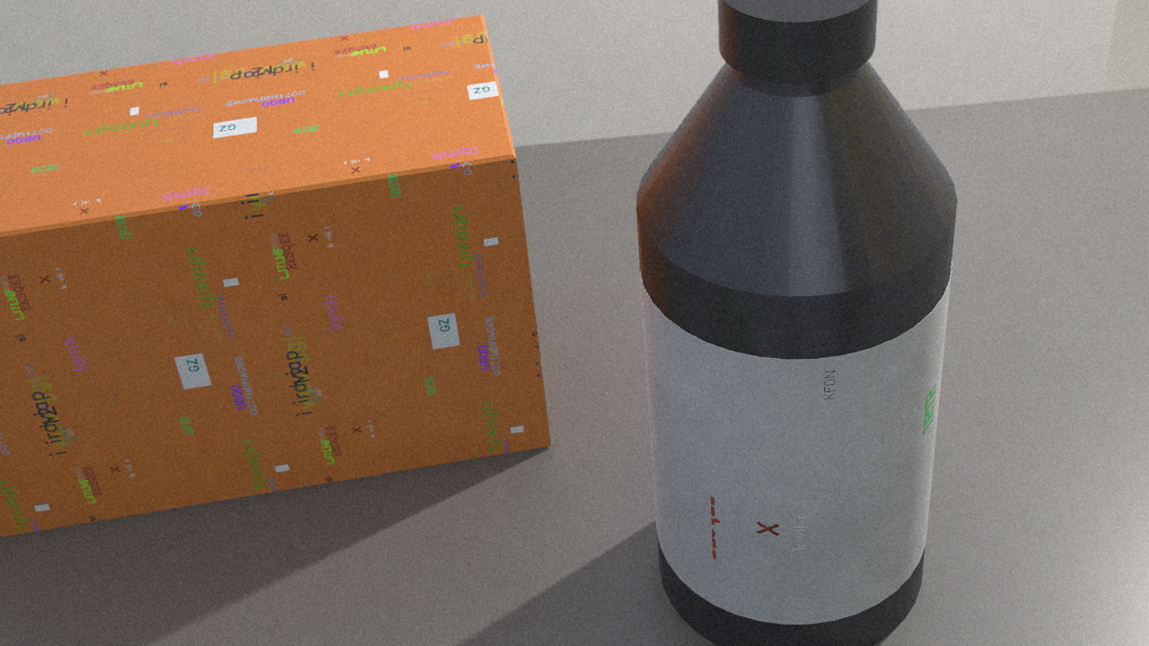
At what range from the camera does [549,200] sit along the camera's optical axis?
0.531 metres

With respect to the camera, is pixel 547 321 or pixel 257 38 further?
pixel 257 38

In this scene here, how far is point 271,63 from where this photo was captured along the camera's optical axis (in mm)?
421

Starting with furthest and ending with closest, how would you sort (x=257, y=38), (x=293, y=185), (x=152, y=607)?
1. (x=257, y=38)
2. (x=152, y=607)
3. (x=293, y=185)

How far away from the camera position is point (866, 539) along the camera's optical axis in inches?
13.94

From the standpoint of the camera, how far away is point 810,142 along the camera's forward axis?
0.302 meters

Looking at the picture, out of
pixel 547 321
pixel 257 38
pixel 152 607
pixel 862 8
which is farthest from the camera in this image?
pixel 257 38

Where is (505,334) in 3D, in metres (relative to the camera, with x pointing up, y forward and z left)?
(-0.003, 0.413, 0.018)

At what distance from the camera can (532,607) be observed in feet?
1.304

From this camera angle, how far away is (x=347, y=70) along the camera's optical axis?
16.34 inches

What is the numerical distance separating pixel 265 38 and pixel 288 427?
1.261ft

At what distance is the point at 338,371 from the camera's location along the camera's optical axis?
1.351 feet

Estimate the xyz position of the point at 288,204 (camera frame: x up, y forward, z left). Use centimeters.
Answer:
(2.8, 37.7, 6.8)

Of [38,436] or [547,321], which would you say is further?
[547,321]

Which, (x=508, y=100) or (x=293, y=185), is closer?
(x=293, y=185)

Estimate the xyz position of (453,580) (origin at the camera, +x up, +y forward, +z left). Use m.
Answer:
(-0.066, 0.406, 0.031)

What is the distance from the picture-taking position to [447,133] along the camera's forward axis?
38.8cm

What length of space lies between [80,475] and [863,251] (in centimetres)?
22.5

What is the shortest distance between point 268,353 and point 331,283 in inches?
1.06

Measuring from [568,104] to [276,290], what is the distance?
16.51 inches

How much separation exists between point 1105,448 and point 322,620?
210mm

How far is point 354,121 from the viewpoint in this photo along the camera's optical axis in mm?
396

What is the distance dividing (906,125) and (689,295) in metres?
0.054
